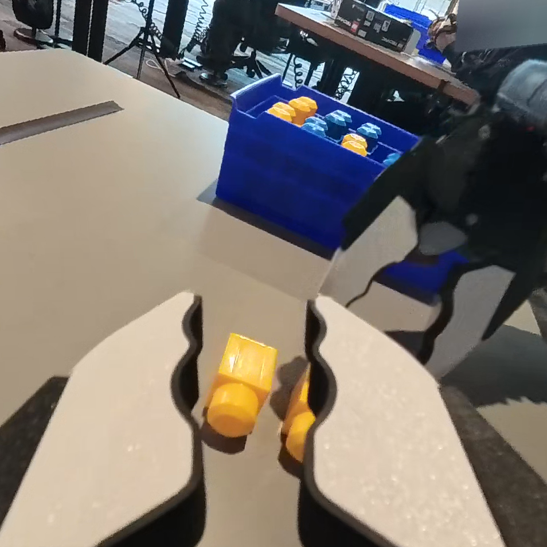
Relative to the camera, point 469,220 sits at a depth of 25.2 cm.
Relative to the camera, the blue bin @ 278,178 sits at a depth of 48.6 cm.
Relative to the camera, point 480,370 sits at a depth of 41.8 cm.
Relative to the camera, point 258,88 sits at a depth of 54.4 cm.
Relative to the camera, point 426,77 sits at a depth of 163.6 cm.
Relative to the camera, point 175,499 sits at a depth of 6.5 cm.
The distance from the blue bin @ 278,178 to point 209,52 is 436.6 cm.
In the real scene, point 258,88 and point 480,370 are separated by 37.6 cm, point to point.
